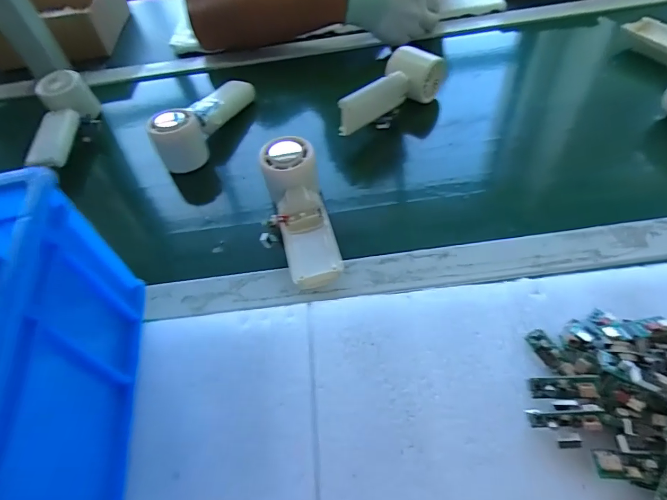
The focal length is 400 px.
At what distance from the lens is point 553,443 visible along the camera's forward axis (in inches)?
9.26

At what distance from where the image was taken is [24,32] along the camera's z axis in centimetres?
55.5

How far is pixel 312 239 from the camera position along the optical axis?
0.365 m

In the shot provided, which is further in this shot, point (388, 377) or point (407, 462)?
point (388, 377)

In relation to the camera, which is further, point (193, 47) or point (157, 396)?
point (193, 47)

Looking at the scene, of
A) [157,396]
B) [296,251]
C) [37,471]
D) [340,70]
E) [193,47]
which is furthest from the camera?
[340,70]

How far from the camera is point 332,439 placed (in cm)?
24.9

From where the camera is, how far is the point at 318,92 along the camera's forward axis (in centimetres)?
95.5

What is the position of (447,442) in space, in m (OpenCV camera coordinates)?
(0.069, 0.116, 0.243)

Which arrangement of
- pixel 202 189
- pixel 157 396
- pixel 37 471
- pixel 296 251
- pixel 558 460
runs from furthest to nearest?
pixel 202 189 > pixel 296 251 > pixel 157 396 > pixel 558 460 > pixel 37 471

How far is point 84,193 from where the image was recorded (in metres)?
0.550

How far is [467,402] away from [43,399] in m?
0.236

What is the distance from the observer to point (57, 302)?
0.743 ft

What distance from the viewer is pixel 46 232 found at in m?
0.230

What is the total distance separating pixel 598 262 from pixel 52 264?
40.9cm

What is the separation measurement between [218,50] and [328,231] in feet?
1.497

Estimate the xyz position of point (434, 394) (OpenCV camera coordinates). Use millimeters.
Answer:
(65, 93, 262)

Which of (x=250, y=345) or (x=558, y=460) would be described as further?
(x=250, y=345)

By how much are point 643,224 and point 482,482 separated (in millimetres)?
287

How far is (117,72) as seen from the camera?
24.99 inches

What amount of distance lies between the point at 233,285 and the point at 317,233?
89 mm

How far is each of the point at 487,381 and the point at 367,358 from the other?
79mm

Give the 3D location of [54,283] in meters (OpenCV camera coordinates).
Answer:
(-0.157, 0.019, 0.229)
